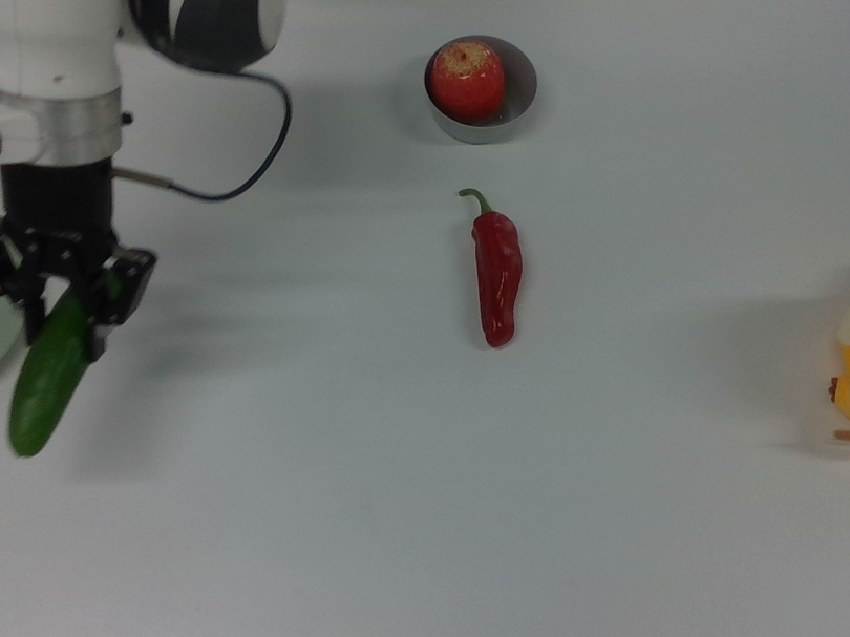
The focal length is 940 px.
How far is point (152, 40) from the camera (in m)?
0.661
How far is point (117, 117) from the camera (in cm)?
63.5
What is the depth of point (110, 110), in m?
0.624
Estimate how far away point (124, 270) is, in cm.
68.0
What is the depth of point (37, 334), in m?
0.741
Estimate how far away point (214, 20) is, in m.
0.631
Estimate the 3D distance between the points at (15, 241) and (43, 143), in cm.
11.4
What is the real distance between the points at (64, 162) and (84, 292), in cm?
11.4
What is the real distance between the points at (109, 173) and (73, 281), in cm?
8.7
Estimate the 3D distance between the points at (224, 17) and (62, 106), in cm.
12.1
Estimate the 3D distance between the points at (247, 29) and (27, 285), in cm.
25.3
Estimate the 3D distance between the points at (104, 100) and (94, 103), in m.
0.008
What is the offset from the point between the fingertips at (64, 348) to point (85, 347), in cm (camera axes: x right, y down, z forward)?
2.3, -0.2, -1.9
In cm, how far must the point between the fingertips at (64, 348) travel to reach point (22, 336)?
3.3
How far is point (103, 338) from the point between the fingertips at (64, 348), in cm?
4.1
